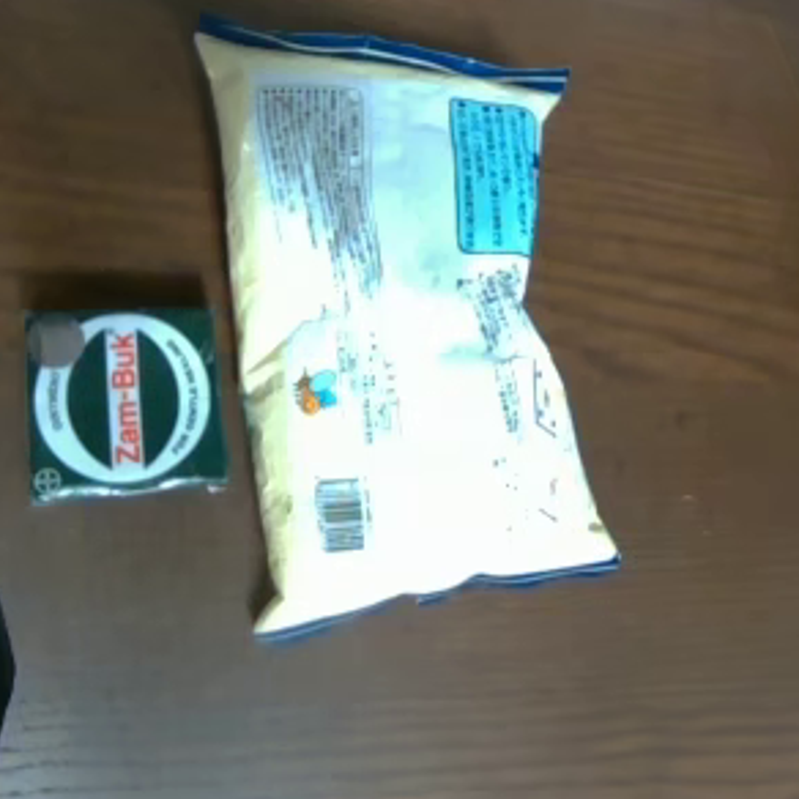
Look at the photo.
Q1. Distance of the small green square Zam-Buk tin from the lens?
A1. 29.5 cm

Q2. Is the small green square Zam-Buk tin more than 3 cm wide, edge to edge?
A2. yes

